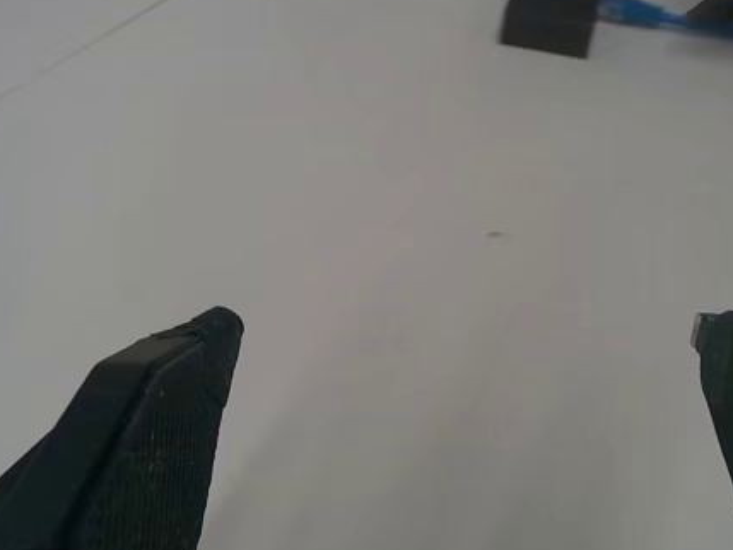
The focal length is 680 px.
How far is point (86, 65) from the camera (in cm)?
31.3
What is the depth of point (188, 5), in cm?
34.6
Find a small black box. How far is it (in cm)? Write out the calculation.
Location: (552, 11)
Endpoints: (509, 0), (597, 16)
Size in pixels = √((597 − 509)² + (16 − 0)²) = 89 px
Actual size ≈ 4.3 cm
Depth = focal length × actual size / size in pixels = 680 × 4.3 / 89 = 32.9 cm
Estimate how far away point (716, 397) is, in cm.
9.3
